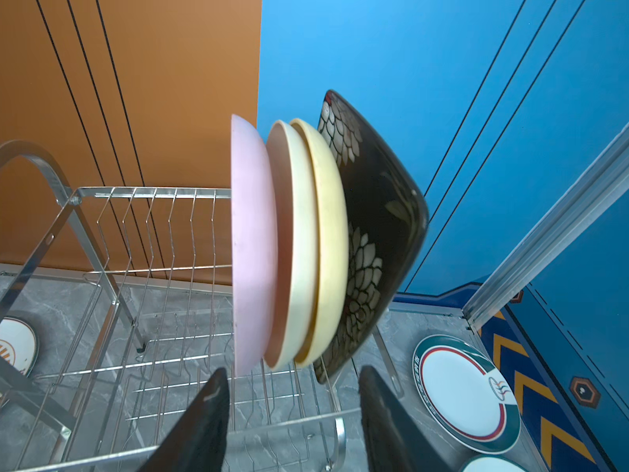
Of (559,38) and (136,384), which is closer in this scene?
(559,38)

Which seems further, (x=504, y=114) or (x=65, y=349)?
(x=65, y=349)

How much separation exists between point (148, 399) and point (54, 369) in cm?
17.5

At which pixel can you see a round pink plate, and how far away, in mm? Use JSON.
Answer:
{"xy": [253, 245], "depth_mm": 143}

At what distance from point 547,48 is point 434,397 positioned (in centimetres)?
56.2

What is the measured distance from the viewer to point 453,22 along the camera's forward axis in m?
0.348

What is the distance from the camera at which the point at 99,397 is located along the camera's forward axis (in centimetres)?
42.4

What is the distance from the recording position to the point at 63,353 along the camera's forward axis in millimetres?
455

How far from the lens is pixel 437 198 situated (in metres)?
0.523

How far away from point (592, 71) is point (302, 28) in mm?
410

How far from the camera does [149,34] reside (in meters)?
0.325

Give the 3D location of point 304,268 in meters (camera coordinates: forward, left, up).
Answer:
(0.151, 0.006, -0.017)

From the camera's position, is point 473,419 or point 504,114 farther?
point 473,419

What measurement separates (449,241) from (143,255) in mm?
680

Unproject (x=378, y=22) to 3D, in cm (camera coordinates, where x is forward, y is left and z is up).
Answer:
(34.0, -8.1, 25.7)

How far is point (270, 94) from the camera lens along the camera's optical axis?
384mm

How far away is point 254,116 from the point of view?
401mm

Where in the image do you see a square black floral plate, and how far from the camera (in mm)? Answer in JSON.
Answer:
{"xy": [379, 228], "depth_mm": 195}

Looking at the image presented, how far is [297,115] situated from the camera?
0.406 meters

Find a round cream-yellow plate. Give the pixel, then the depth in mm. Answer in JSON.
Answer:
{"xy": [296, 253], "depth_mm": 148}
